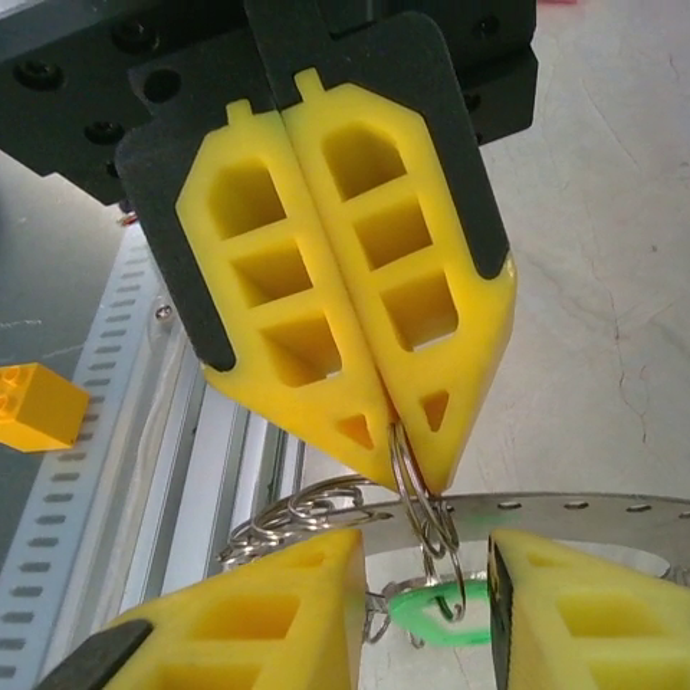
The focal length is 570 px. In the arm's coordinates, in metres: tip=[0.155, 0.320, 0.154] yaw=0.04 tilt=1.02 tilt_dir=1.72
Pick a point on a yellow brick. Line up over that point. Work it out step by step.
Yellow brick: at (20, 406)
Going straight down, the gripper lands at: (428, 563)
Offset right in the picture ≈ -0.215 m
Offset up in the picture ≈ 0.099 m
Picture right, in the arm's axes = (cos(yaw), sin(yaw)) = (cos(0.04), sin(0.04)) = (0.999, 0.040)
Picture up, in the arm's axes = (-sin(yaw), cos(yaw)) = (-0.040, 0.999)
Move = offset right × picture right + offset up × picture up = -0.215 × (0.999, 0.040) + 0.099 × (-0.040, 0.999) = (-0.219, 0.090) m
Goal = tip + move = (0.155, 0.320) + (-0.219, 0.090) = (-0.064, 0.410) m
Length of the move = √((-0.219)² + 0.090²) = 0.237 m
Lined up already (within 0.02 m)? 0.237 ≥ 0.02, so no
